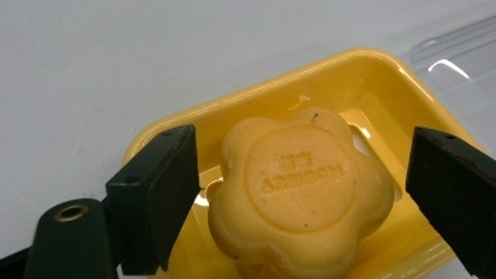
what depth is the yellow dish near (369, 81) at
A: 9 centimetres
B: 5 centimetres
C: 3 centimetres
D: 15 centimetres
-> D
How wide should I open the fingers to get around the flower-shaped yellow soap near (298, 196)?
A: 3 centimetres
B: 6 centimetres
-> B
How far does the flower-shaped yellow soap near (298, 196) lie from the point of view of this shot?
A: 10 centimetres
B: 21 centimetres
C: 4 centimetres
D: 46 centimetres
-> A
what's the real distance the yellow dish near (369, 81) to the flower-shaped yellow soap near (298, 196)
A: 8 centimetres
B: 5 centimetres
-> A
